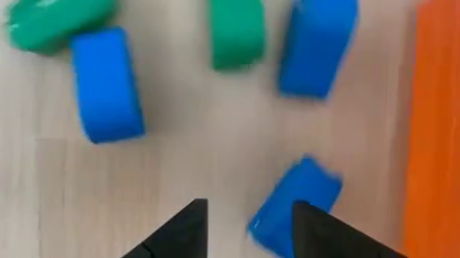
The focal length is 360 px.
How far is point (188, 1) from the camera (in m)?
0.133
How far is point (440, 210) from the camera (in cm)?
12.1
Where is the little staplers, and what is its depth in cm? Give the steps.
Pixel: (107, 84)
Endpoints: (94, 31), (116, 140)
Size in pixels = √((116 − 94)² + (140 − 31)²) = 111 px
True size ≈ 3.7 cm
Depth = focal length × true size ÷ size in pixels = 360 × 3.7 ÷ 111 = 12.0 cm
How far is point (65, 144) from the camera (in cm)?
13.7
